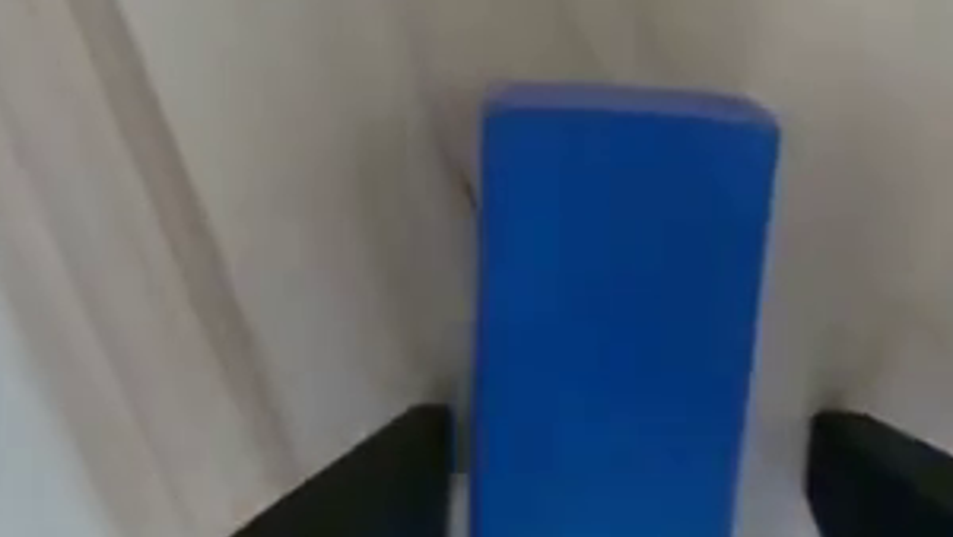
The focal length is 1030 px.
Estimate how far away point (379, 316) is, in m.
0.10
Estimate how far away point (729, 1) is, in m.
0.09
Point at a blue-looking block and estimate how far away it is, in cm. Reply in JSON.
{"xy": [624, 255], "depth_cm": 8.6}
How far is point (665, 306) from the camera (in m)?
0.09
